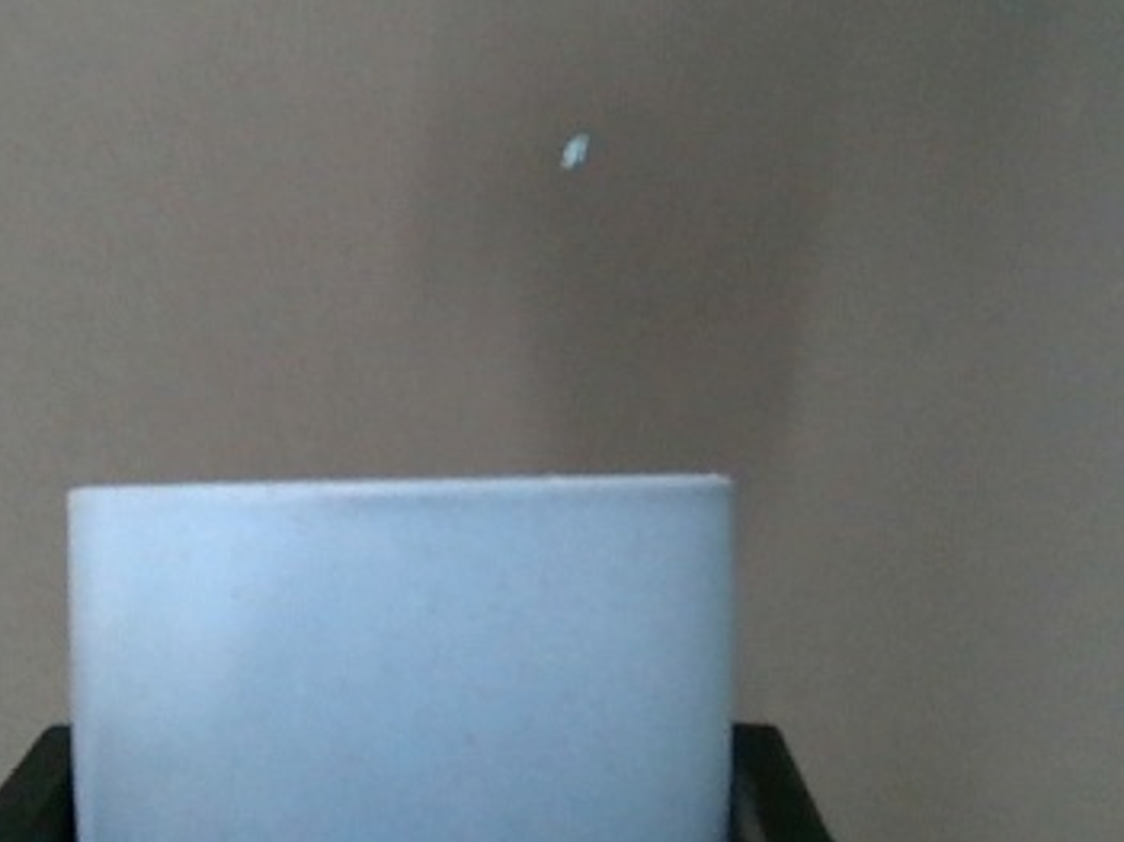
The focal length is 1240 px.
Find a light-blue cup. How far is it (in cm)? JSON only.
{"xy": [408, 728], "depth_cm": 11.0}
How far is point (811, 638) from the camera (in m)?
0.35
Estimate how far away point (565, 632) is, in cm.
11.3
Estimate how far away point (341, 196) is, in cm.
33.4
